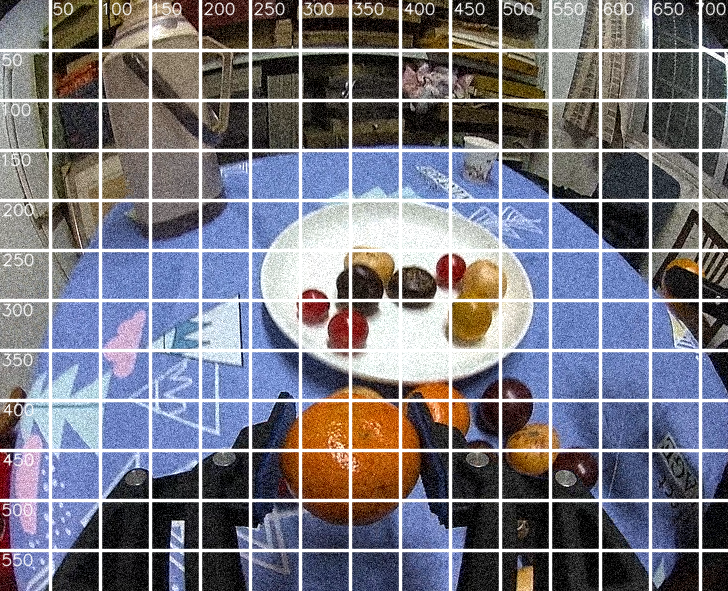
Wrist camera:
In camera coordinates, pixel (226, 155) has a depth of 121 centimeters.
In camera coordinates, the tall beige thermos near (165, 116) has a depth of 28 centimeters.
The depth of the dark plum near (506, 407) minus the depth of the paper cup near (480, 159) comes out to -33 centimeters.
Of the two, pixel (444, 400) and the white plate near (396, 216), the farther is the white plate near (396, 216).
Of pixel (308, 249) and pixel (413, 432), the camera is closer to pixel (413, 432).
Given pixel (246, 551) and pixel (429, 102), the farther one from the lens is pixel (429, 102).
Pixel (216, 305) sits 29 centimeters from the camera.
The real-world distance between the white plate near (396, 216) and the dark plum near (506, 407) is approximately 26 centimeters.
